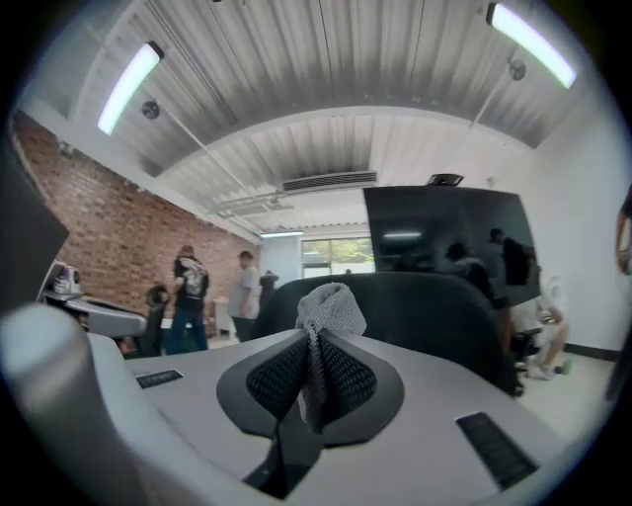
Query: Estimate the distance from the camera to point (184, 173). No need to be exact.
Result: 244 cm from the camera.
Query: How far does the camera sit from point (308, 112)? No need to be exact.
Result: Around 146 cm.
Query: Depth check: which is nearer the camera, point (282, 246) or point (226, 184)?
Result: Going with point (226, 184).
